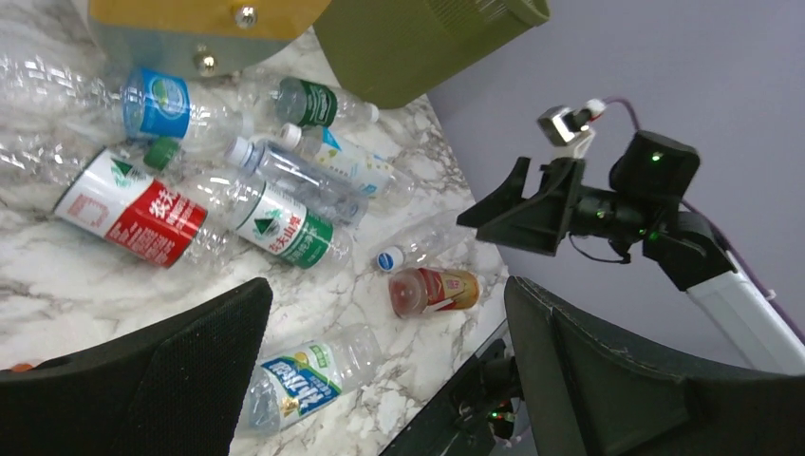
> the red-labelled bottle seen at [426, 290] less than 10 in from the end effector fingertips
No
